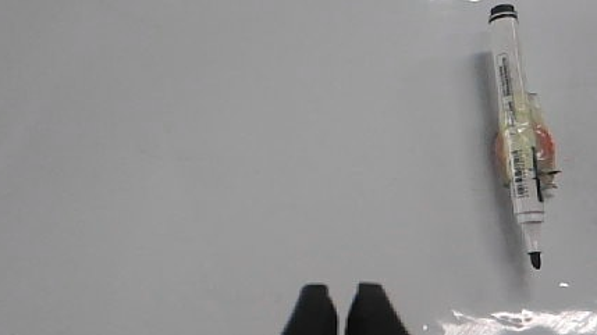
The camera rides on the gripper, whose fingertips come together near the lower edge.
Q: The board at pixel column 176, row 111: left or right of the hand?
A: With respect to the fingers, the board at pixel column 176, row 111 is located on the left.
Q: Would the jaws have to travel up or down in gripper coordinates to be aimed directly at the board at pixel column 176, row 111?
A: To aim directly at the board at pixel column 176, row 111, the end effector must shift, in its own frame, down.
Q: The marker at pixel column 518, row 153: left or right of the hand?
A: With respect to the fingers, the marker at pixel column 518, row 153 is located on the right.
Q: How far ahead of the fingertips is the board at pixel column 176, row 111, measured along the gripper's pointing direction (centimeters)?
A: The remaining forward travel before the fingers are even with the board at pixel column 176, row 111 is 27.1 cm.
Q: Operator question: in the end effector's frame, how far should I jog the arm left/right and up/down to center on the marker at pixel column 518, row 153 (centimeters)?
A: In gripper coordinates, pointing the fingers straight at the marker at pixel column 518, row 153 calls for a shift of 9.0 cm to the right and 5.3 cm down.
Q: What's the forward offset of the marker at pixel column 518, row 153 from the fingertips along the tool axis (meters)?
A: Moving straight along its axis, the tool tip reaches the level of the marker at pixel column 518, row 153 after 0.214 m.
